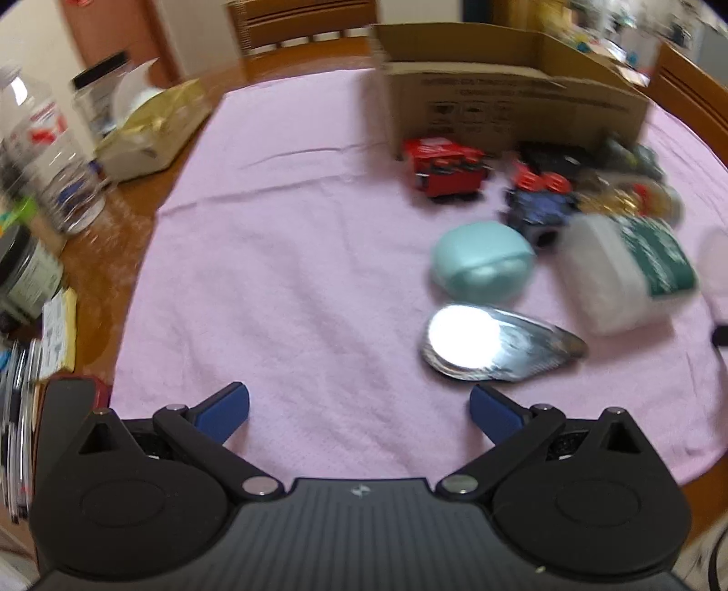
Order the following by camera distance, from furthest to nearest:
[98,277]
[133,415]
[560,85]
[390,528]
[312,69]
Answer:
[312,69] > [98,277] > [560,85] > [133,415] > [390,528]

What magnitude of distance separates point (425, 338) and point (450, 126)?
162mm

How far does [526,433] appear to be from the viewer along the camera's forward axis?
3.03 inches

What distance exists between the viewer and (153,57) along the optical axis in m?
1.298

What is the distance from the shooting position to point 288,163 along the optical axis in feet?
0.853

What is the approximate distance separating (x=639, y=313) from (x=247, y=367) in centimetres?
20.4

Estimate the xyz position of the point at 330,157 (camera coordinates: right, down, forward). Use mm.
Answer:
(-24, -122, 258)

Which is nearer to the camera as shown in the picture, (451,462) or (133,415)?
(451,462)

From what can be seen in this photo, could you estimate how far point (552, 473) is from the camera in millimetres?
57

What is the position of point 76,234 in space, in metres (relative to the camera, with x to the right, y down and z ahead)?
(-0.313, -0.079, 0.269)

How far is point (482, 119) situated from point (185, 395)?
0.875 feet

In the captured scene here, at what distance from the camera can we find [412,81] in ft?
0.615

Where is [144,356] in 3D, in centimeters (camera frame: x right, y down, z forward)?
(-13.2, 3.1, 17.7)

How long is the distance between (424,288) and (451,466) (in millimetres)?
94

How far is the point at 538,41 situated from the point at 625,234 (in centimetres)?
38.9

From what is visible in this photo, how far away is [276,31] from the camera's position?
0.624 metres

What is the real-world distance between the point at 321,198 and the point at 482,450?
0.189m

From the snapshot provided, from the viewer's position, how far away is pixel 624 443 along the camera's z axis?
6.8 centimetres

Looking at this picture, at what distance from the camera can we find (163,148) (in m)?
0.281

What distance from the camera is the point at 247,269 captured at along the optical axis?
0.202m

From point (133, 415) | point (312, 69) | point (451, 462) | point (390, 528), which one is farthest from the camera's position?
point (312, 69)

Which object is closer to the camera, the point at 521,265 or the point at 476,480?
the point at 476,480

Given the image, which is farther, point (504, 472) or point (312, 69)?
point (312, 69)
